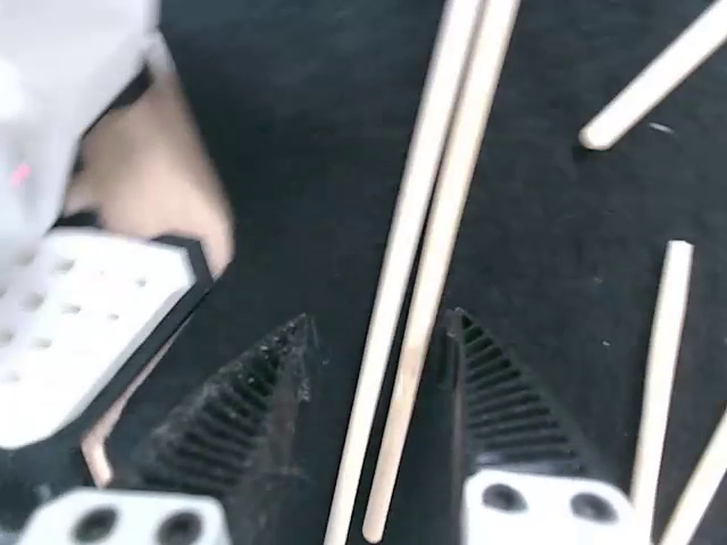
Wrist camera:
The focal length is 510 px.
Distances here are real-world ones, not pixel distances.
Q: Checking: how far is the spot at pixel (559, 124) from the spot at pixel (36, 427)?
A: 5.7 inches
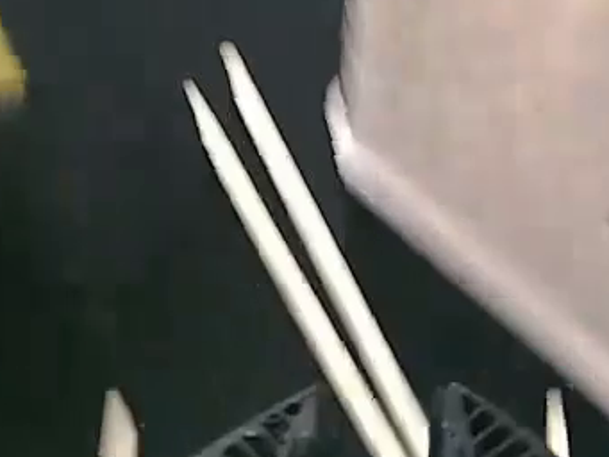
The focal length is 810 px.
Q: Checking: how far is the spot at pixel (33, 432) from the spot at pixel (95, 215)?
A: 2.4 inches
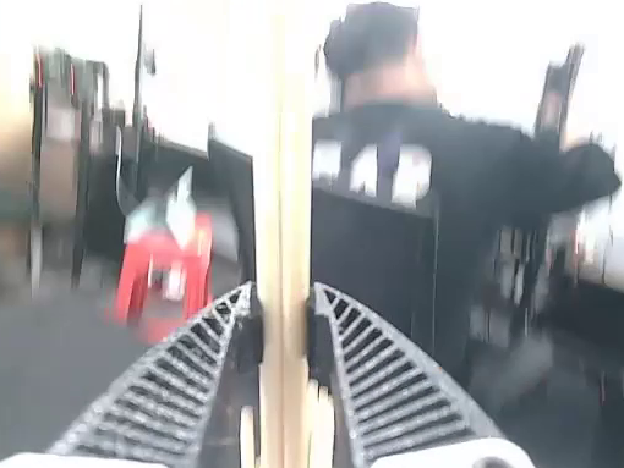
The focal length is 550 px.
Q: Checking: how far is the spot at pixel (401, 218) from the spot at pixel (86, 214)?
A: 64.2 inches
